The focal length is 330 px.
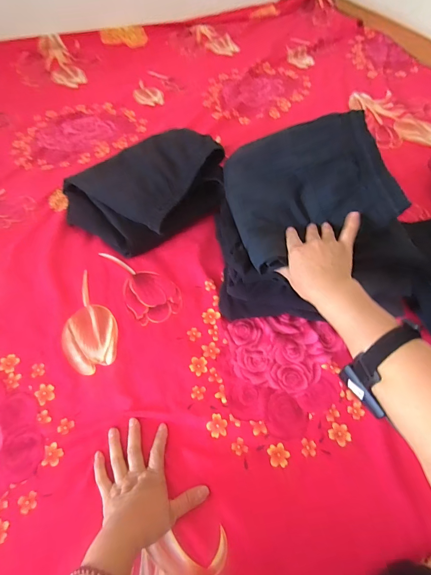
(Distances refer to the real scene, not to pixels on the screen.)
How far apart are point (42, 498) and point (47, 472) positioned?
3.1 centimetres

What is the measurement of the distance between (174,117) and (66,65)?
0.557 meters

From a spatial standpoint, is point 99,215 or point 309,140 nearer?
point 309,140

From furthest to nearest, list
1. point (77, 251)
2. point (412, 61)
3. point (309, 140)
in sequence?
point (412, 61)
point (77, 251)
point (309, 140)

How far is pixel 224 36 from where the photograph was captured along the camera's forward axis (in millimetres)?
1342

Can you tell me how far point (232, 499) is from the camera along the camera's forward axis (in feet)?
1.293

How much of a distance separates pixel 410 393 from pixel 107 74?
1.363 m

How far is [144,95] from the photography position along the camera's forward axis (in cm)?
111.9

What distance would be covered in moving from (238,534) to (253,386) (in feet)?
0.644

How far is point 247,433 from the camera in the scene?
456 millimetres

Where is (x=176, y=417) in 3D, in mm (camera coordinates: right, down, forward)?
(-57, 193, 464)

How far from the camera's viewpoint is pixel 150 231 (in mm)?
648

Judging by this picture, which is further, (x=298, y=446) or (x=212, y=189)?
(x=212, y=189)

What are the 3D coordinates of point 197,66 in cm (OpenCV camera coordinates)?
(-6.5, -77.2, 123.0)

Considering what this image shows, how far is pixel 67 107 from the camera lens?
106.8cm

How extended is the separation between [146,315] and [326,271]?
1.032ft

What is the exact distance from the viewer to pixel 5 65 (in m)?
1.212

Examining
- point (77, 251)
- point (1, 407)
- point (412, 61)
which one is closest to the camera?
point (1, 407)

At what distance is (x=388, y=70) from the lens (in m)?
1.143

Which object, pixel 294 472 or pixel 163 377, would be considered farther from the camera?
pixel 163 377

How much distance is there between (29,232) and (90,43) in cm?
103.9

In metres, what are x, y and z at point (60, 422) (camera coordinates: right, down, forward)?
(-0.228, 0.199, 0.456)

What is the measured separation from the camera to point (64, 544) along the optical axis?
14.16 inches
